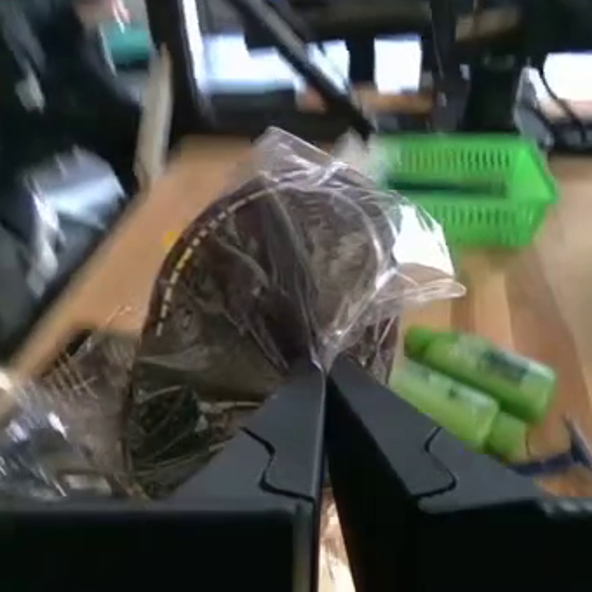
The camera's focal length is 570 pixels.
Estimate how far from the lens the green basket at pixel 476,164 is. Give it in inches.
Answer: 21.3 inches, roughly.
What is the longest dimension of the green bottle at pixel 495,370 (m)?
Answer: Around 0.098 metres, longest side.
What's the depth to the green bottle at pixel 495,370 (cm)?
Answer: It's about 35.3 centimetres away.
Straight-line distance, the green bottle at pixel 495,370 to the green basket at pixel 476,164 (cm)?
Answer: Roughly 25.8 centimetres.
